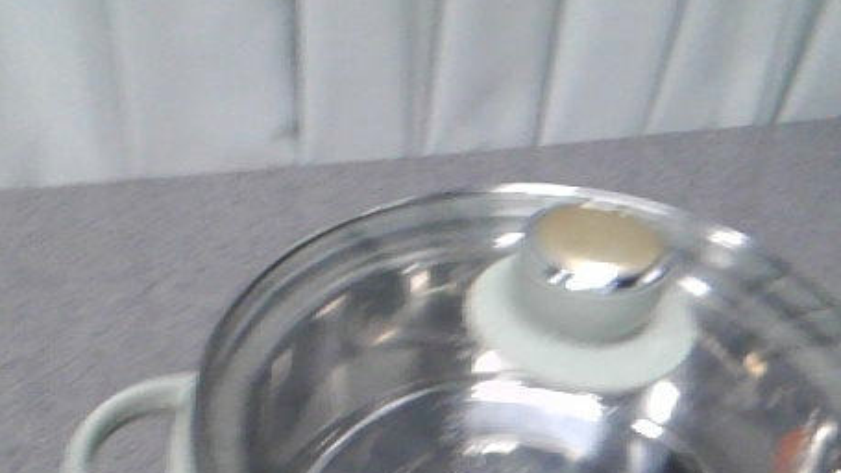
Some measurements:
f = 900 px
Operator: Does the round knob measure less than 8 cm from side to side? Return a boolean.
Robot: True
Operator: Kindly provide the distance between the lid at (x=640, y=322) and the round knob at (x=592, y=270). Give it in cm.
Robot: 2.5
